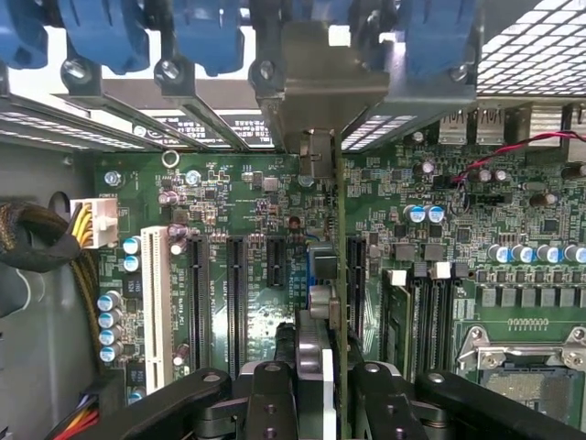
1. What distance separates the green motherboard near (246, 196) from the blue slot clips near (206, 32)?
It comes to 12.4 cm.
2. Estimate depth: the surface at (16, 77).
7.7 cm.
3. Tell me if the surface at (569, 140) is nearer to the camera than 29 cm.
Yep.
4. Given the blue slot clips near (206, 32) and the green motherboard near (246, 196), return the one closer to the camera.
The blue slot clips is in front.
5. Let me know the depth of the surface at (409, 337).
Its depth is about 19.1 cm.
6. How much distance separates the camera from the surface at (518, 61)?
About 11.0 cm from the camera.
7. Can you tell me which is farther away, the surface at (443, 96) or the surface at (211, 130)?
The surface at (211, 130) sits farther back.
